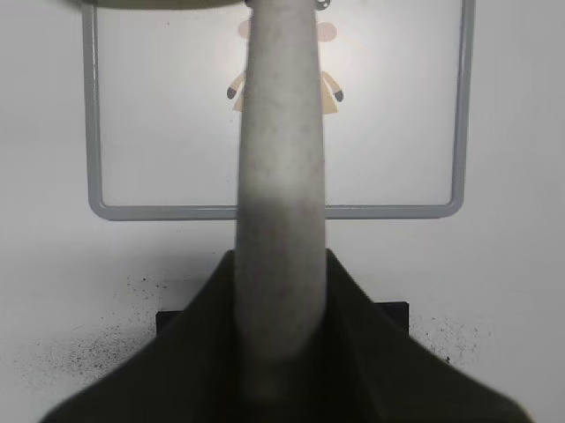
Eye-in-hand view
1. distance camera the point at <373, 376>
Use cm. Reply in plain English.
The range from the camera to the point at <373, 376> is 6cm.
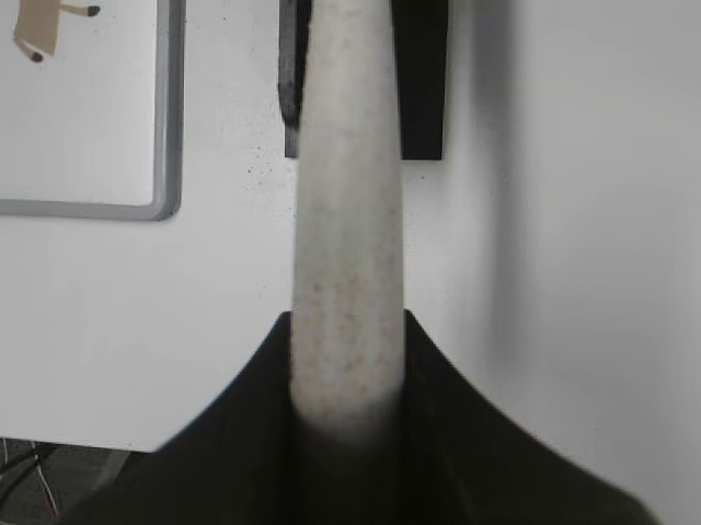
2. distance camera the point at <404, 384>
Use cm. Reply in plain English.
The range from the camera to the point at <404, 384> is 10cm.
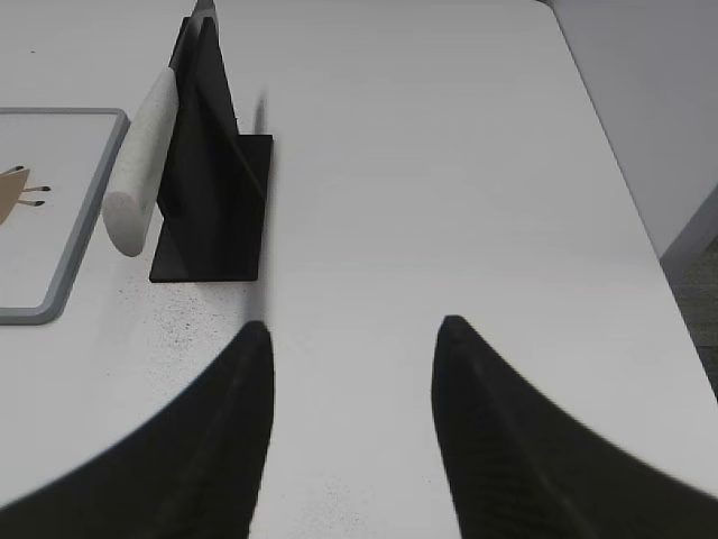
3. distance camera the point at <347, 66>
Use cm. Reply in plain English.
The range from the camera to the point at <347, 66> is 56cm.
